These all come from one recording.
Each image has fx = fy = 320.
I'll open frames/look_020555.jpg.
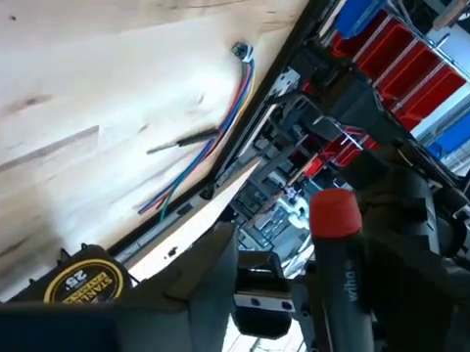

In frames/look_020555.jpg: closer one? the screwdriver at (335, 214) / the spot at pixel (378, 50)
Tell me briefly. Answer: I'd say the screwdriver at (335, 214).
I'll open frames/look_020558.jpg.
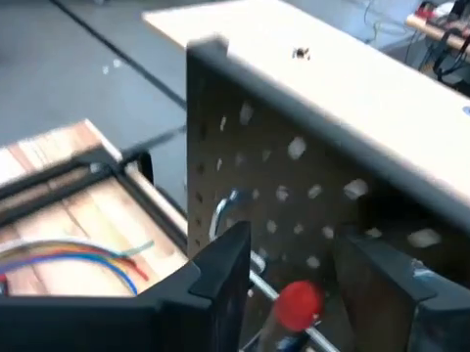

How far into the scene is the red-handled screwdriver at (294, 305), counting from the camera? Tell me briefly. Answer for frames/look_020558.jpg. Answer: Approximately 103 millimetres.
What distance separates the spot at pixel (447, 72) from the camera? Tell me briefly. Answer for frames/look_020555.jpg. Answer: 2875 millimetres from the camera.
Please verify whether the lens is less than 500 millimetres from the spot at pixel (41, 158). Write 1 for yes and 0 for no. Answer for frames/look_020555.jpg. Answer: 1
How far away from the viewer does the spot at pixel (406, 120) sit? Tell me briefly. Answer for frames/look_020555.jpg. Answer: That's 3232 millimetres.
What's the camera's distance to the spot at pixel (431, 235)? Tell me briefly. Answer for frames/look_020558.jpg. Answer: Approximately 88 millimetres.
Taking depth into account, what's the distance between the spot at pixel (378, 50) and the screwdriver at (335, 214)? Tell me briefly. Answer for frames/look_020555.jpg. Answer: It comes to 3536 millimetres.
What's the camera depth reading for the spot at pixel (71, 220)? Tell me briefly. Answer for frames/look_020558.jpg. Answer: I'd say 559 millimetres.
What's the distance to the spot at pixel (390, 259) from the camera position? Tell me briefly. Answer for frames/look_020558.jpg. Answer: 73 millimetres, roughly.
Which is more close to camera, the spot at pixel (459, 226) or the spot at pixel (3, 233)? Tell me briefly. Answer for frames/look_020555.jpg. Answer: The spot at pixel (459, 226) is closer to the camera.
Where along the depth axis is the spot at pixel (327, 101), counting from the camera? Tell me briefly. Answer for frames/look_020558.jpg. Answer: 984 millimetres, roughly.
